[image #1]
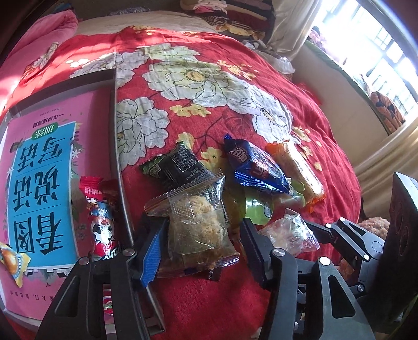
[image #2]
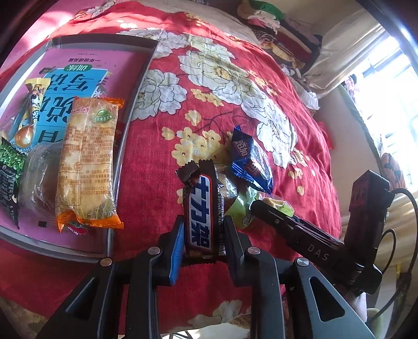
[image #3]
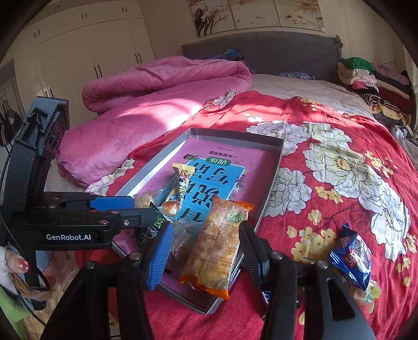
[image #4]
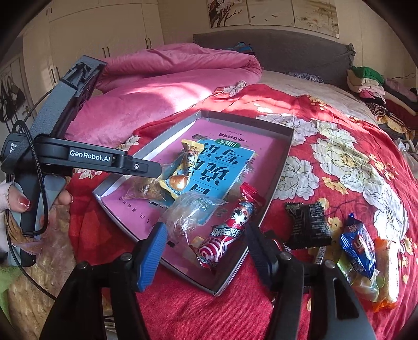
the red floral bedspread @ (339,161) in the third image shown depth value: 232 millimetres
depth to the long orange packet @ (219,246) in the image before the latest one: 136 millimetres
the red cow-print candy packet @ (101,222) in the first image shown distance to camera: 96 millimetres
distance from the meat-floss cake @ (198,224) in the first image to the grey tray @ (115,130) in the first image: 108 millimetres
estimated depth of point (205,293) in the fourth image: 131 millimetres
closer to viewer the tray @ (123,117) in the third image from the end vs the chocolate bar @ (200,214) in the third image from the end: the chocolate bar
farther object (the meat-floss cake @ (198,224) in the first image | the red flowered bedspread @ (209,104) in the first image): the red flowered bedspread
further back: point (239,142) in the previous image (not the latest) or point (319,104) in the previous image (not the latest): point (319,104) in the previous image (not the latest)
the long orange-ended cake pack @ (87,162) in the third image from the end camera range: 81 millimetres
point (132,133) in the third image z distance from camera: 387 millimetres
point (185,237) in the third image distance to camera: 165 millimetres
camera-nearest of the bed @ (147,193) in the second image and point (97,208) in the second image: point (97,208) in the second image
